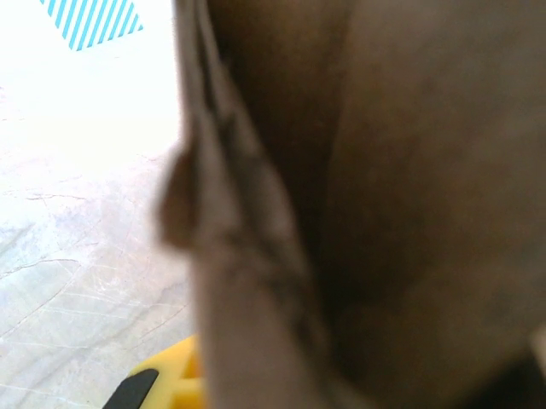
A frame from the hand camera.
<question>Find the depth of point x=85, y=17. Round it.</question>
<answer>Approximately 37 centimeters.</answer>
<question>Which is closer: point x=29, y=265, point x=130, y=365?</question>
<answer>Point x=130, y=365, by the look of it.</answer>
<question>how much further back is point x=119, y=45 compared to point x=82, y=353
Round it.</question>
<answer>Around 19 centimeters, I think.</answer>
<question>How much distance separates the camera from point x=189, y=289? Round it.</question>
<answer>21 centimeters or so.</answer>
